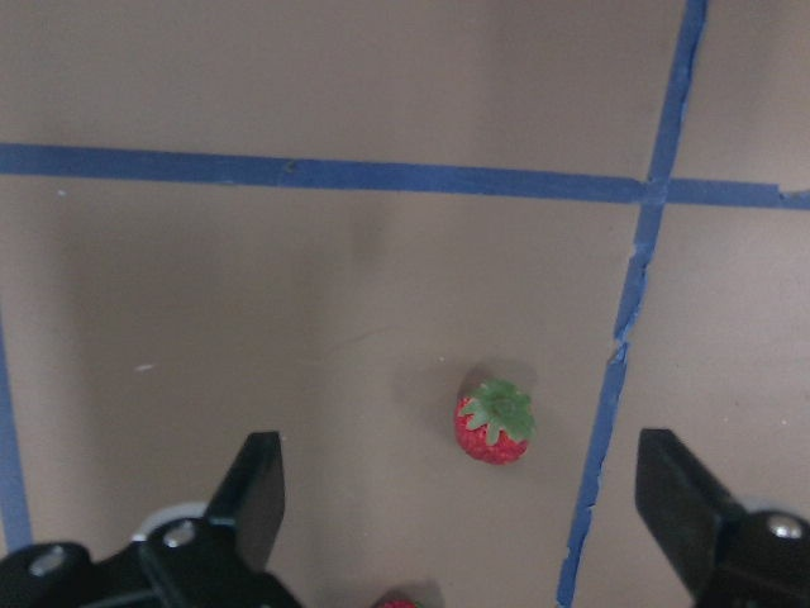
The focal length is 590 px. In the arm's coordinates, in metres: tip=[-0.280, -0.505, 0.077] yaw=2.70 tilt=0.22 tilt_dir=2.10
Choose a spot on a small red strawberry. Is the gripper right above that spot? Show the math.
Small red strawberry: at (494, 418)
Going straight down, the gripper lands at: (412, 338)
Gap right in the image ≈ 0.025 m
Gap up in the image ≈ -0.023 m
Image right, in the arm's axes = (cos(yaw), sin(yaw)) = (cos(2.70), sin(2.70)) = (-0.904, 0.427)
Image up, in the arm's axes = (-sin(yaw), cos(yaw)) = (-0.427, -0.904)
Move = gap right × image right + gap up × image up = 0.025 × (-0.904, 0.427) + (-0.023) × (-0.427, -0.904) = (-0.013, 0.031) m
Target = tip + move = (-0.280, -0.505) + (-0.013, 0.031) = (-0.293, -0.474) m
Distance to move = √((-0.013)² + 0.031²) = 0.034 m
Lined up (within 0.02 m)? 0.034 ≥ 0.02, so no
